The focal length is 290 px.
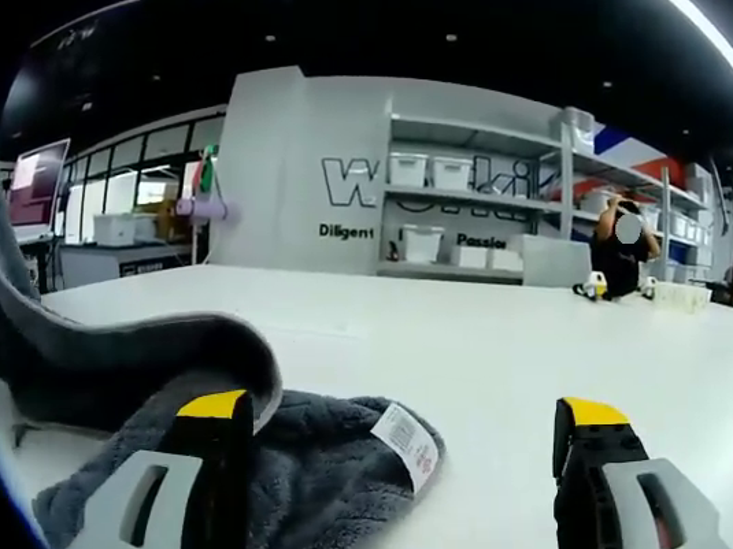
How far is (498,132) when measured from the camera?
1871 millimetres

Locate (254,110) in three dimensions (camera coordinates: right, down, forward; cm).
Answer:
(-117.4, -162.2, 242.1)

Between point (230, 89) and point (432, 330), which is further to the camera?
point (230, 89)

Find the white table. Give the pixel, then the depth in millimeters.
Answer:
(518, 337), 400 millimeters

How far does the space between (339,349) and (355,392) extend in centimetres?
10.3

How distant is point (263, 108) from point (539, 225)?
297.5 cm

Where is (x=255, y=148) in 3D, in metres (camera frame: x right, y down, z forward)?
(-1.104, -1.201, 2.484)

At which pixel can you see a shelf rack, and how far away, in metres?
[491,221], 2.535 metres

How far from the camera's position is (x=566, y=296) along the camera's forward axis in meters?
0.778

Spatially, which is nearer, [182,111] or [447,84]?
[447,84]

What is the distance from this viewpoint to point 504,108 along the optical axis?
7.850ft

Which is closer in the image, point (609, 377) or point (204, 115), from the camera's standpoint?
point (609, 377)

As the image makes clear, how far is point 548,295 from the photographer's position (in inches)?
31.38

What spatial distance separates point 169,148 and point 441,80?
146.70 inches

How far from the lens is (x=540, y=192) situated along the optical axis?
242.0 centimetres

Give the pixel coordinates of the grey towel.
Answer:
(134, 373)

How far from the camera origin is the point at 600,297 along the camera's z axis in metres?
0.731

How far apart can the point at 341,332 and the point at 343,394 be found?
0.175 meters

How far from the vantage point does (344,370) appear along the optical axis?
292 mm

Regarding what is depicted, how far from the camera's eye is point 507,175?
2.472 m
